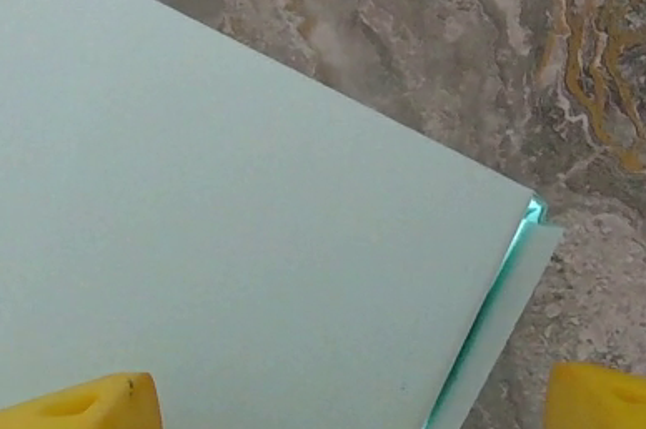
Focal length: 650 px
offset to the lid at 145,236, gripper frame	Left 3.8cm, up 0.7cm and forward 3.3cm.
